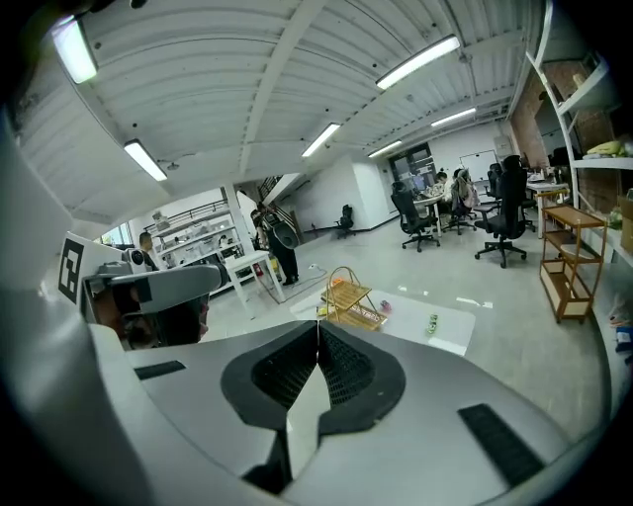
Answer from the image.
<question>Depth check: is the surface at (361, 164) in front of the surface at (309, 279) from the camera's point of view? (Y/N)</question>
<answer>N</answer>
<question>How far from the camera would you say the surface at (246, 126) is (m)?</question>
<answer>1.99m</answer>
<question>Range to the surface at (234, 117) (m)?</question>
<answer>1.65m</answer>
<question>Is the surface at (223, 322) more distant from the camera than 4m? (Y/N)</question>
<answer>N</answer>
